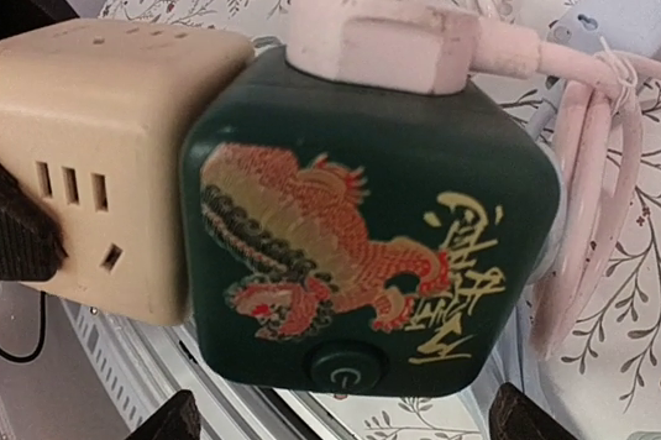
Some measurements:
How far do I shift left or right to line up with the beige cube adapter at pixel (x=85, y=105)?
left by 4.2 centimeters
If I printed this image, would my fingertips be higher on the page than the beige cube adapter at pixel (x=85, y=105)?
no
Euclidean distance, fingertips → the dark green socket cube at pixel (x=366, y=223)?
6.1 centimeters
